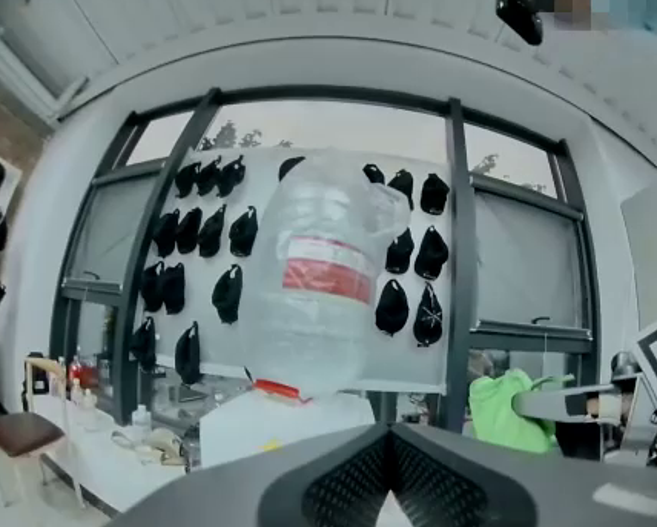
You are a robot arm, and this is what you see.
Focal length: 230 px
1. Does the dispenser at pixel x=293, y=420 fall at a range of less than 470 millimeters from the camera?
yes
2. Give me the range from the camera to the cloth at pixel x=508, y=414. Answer in a sentence.
Relative to the camera, the cloth at pixel x=508, y=414 sits at a depth of 155 millimeters.
3. Find the distance between the spot at pixel x=547, y=238 and the camera. Answer in a sentence.
From the look of it, the spot at pixel x=547, y=238 is 964 millimeters from the camera.
